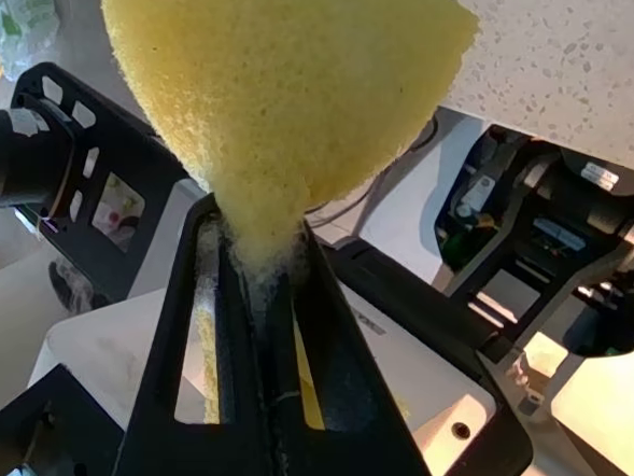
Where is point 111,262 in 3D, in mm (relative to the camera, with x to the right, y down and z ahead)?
(-184, 22, 598)

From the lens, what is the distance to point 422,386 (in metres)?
0.451

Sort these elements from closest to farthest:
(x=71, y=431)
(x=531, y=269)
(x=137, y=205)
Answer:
(x=71, y=431) < (x=137, y=205) < (x=531, y=269)

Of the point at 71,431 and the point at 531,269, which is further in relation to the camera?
the point at 531,269

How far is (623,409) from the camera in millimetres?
1064

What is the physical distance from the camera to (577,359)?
1.114 m

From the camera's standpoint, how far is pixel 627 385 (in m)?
1.048

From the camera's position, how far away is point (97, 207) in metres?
0.602

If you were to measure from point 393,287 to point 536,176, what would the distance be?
562 mm

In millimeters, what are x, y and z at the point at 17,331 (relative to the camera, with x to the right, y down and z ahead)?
(-862, 270, 1876)

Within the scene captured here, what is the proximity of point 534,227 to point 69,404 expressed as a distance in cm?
86.9

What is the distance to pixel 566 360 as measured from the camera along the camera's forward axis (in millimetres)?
1147

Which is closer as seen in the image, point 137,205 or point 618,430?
point 137,205

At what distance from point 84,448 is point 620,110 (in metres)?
0.271

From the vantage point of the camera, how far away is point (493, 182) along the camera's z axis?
109.2 centimetres

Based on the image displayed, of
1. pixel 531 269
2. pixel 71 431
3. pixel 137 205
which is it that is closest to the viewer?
pixel 71 431

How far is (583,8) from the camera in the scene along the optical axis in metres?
0.318

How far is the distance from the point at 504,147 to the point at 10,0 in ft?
4.930

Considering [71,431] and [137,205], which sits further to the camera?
[137,205]

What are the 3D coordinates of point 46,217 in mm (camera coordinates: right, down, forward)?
(-256, -20, 623)

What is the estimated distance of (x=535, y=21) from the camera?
0.330 meters

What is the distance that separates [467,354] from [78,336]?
0.915ft

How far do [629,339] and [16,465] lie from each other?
94.2 cm
